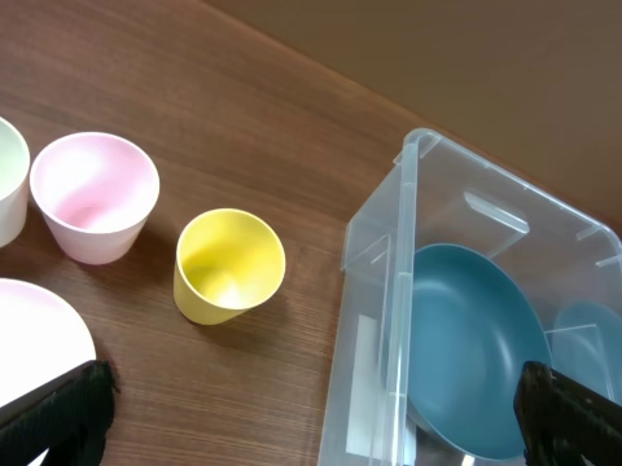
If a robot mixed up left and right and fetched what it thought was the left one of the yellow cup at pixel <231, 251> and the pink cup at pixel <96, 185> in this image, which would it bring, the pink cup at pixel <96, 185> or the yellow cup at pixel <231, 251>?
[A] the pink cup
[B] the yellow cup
[B]
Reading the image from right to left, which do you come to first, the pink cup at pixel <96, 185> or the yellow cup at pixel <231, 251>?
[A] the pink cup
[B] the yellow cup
[B]
